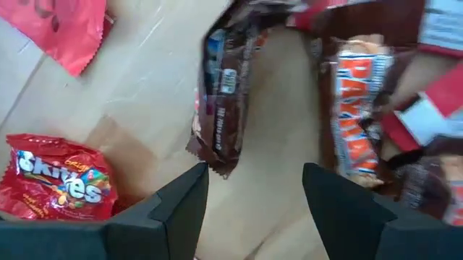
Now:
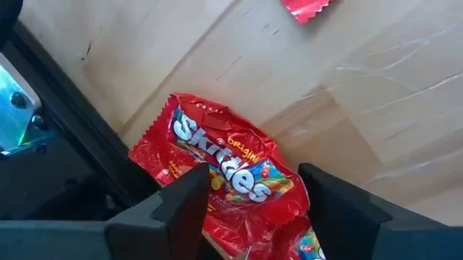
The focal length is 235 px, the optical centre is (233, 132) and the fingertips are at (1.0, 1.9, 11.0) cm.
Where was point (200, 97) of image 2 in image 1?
[33, 134]
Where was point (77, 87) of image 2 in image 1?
out of view
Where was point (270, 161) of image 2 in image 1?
[94, 167]
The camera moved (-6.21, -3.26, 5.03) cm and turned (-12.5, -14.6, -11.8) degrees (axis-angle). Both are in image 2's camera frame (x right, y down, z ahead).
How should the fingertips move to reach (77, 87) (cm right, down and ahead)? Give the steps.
Match in image 1: out of view, so can't triangulate
Depth ≈ 13.3 cm
Right of the camera = (x - centre x) · depth / focal length = (77 - 233) · 13.3 / 235 = -8.8 cm
Down from the camera = (y - centre y) · depth / focal length = (87 - 132) · 13.3 / 235 = -2.5 cm
From the fingertips = (right, down, depth) - fingertips = (-8.8, -2.5, 13.3) - (1.0, 1.9, 11.0) = (-9.8, -4.4, 2.3) cm
Between the fingers? no
